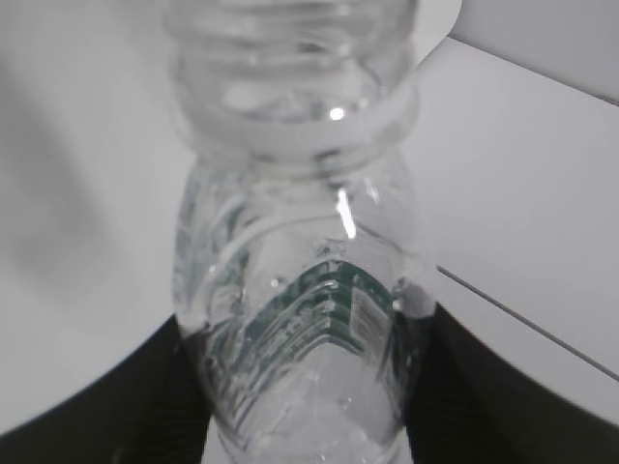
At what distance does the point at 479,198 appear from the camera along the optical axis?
1.845 feet

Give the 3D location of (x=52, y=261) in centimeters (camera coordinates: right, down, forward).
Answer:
(-17.7, 3.2, 32.7)

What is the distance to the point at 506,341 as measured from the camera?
0.46 meters

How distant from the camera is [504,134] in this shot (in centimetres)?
61.0

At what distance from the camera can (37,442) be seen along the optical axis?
61 mm

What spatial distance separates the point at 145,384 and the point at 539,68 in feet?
2.38

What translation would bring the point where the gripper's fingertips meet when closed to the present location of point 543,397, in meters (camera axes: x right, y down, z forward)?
(0.036, 0.002, -0.048)

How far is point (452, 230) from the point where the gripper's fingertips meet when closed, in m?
0.45

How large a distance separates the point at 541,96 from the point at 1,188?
0.62 m

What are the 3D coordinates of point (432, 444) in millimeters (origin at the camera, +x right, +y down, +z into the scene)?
(23, 43, 90)

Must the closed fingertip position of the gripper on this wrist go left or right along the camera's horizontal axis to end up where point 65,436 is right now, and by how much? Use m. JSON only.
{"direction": "left", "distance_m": 0.031}

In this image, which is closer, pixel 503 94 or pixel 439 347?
pixel 439 347

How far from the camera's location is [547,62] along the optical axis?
661 millimetres

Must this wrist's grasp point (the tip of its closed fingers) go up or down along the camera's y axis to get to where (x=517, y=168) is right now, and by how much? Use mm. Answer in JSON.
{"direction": "up", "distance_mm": 82}

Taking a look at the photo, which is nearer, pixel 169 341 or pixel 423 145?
pixel 169 341

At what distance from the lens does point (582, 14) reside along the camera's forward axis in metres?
0.60

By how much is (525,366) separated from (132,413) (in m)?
0.45

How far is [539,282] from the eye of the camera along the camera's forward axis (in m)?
0.49

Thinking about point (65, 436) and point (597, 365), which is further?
point (597, 365)

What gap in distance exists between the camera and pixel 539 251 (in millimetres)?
516

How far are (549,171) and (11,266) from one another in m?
0.56

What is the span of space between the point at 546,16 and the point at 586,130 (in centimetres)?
15.8

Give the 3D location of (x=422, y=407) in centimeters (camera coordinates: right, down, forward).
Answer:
(2.2, 3.9, 9.7)

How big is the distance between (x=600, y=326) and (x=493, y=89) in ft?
1.09

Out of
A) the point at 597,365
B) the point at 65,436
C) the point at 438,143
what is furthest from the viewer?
the point at 438,143

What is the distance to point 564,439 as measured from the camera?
6.0cm

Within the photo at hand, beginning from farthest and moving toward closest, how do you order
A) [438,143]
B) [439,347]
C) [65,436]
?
[438,143]
[439,347]
[65,436]
